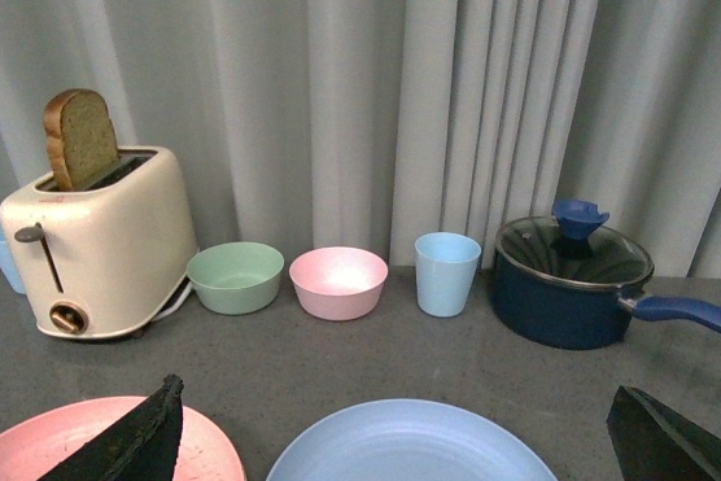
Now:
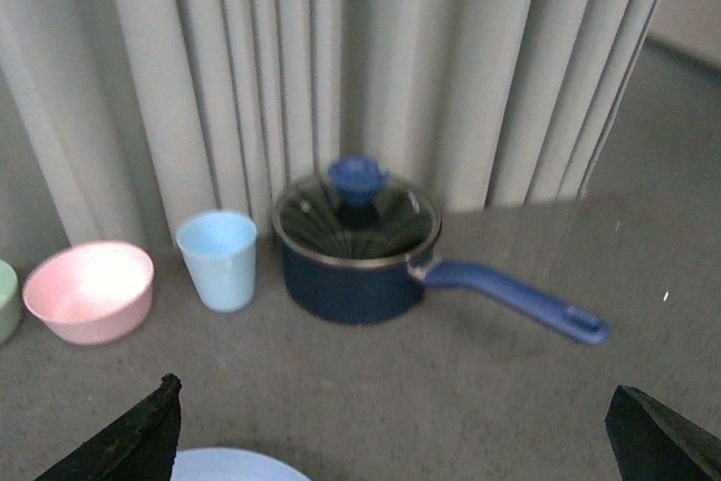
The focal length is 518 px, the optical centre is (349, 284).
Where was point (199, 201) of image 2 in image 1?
[426, 228]
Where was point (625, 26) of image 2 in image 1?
out of view
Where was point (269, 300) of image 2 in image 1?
[476, 315]
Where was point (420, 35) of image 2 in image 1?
[648, 106]
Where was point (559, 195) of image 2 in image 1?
out of view
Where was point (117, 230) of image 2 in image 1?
[354, 243]
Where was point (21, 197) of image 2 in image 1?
[290, 207]
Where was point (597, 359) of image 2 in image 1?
out of view
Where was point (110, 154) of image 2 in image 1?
[366, 180]
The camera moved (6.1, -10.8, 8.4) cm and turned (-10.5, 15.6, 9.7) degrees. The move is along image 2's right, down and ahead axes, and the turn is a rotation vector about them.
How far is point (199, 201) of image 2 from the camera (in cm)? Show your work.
Same point in image 1: (426, 228)
Lens distortion: small
Corrected for the turn = (426, 228) rotated by (10.5, -15.6, -9.7) degrees = (265, 128)
Disparity in y = 128 − 201 = -73 px
Pixels from centre = 128 − 284 = -156 px
Depth = (focal length × move down − pixels from centre × move ahead) ÷ disparity = (518 × (-10.8) − (-156) × 8.4) ÷ (-73) = (-5594.4 − (-1310.4)) ÷ (-73) = -4284 ÷ (-73) = 58.7 cm
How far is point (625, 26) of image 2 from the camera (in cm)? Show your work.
Same point in image 1: out of view, so can't triangulate
Depth by eye ≈ 59.1 cm
